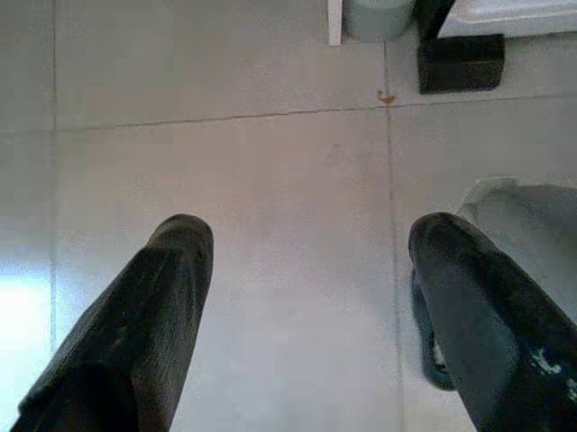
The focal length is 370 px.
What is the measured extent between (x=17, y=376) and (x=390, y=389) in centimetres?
60.9

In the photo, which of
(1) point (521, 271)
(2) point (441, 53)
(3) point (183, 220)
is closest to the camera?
(1) point (521, 271)

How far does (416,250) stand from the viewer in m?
0.10

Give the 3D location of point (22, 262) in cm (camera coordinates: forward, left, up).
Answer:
(62.7, 46.6, -8.6)

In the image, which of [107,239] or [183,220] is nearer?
[183,220]

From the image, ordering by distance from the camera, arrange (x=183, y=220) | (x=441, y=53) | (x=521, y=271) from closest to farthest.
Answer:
(x=521, y=271), (x=183, y=220), (x=441, y=53)

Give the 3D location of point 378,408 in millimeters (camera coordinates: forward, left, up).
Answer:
(553, -131, -298)

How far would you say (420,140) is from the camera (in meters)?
0.58

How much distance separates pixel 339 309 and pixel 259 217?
0.19m

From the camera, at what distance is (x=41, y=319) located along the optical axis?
61.0cm

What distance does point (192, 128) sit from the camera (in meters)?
0.62

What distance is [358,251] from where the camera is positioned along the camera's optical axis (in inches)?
22.66

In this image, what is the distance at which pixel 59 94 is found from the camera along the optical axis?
650 mm

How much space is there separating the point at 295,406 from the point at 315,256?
0.773 ft

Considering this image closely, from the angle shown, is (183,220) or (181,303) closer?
(181,303)

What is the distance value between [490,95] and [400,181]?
19.9cm

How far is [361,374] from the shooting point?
1.832 ft

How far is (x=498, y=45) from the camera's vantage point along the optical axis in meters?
0.54

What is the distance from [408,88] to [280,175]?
0.25 m

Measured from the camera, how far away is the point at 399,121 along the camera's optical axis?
590mm

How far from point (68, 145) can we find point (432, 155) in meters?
0.62

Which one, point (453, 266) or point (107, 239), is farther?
point (107, 239)

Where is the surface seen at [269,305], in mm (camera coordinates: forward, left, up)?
(579, 36, -147)
